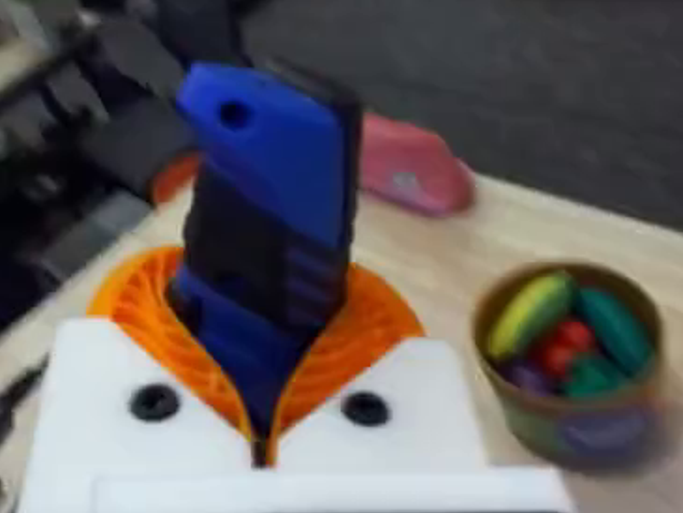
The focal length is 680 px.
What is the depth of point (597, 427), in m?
0.491
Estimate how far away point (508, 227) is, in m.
0.778
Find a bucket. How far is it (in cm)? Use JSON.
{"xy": [595, 431], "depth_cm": 49.5}
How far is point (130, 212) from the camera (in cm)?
134.5
